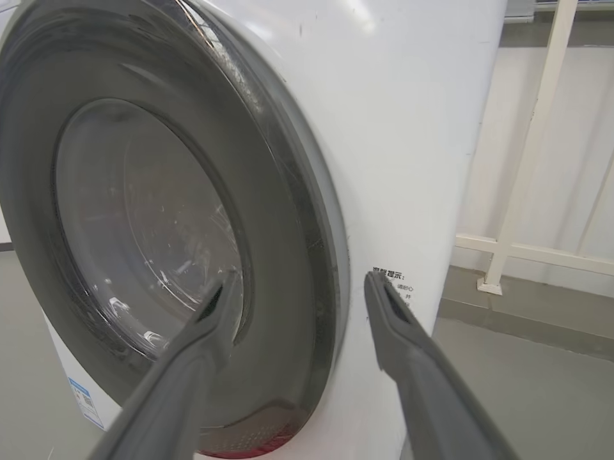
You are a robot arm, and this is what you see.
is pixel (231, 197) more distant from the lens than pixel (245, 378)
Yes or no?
no
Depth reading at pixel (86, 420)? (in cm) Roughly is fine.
about 62 centimetres
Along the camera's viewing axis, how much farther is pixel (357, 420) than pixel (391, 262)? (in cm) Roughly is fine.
about 5 centimetres
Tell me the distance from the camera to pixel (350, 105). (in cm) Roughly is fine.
about 21 centimetres
